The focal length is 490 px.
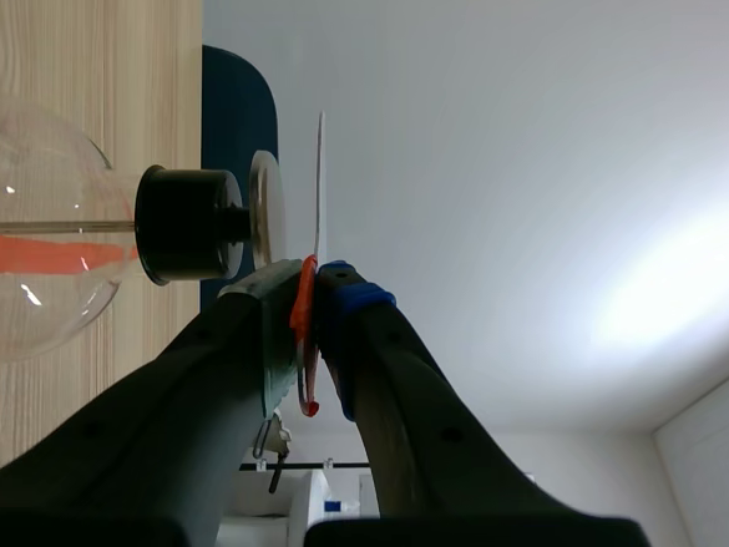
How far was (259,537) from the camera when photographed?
2.068 metres

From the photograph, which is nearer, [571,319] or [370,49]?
[370,49]

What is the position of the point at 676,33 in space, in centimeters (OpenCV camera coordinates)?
(61.9, -47.8, 95.1)

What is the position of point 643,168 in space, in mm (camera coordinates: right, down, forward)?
(690, -259, 1195)

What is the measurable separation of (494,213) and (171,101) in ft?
3.285

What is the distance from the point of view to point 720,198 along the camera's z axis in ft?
4.160

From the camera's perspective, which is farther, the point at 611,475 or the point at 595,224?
the point at 611,475

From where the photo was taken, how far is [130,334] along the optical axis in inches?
14.89

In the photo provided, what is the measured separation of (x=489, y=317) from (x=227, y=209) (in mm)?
1602

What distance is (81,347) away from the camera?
0.311m

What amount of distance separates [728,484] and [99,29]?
257.9 cm

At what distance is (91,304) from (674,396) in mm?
2535

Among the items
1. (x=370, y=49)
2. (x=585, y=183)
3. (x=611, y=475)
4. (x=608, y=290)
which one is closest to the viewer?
(x=370, y=49)

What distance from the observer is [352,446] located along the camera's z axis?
2.475 metres

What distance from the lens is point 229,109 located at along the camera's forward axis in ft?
1.905

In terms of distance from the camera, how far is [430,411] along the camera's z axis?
7.2cm

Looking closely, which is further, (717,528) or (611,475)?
(611,475)

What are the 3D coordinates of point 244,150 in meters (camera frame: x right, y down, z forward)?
(-0.148, -0.153, 0.598)

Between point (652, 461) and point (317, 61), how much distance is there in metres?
2.477

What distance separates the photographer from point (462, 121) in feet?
3.609

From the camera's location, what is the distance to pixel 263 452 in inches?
83.23

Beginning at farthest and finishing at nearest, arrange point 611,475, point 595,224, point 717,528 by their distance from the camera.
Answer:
point 611,475
point 717,528
point 595,224

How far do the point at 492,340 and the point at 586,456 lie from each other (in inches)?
43.65
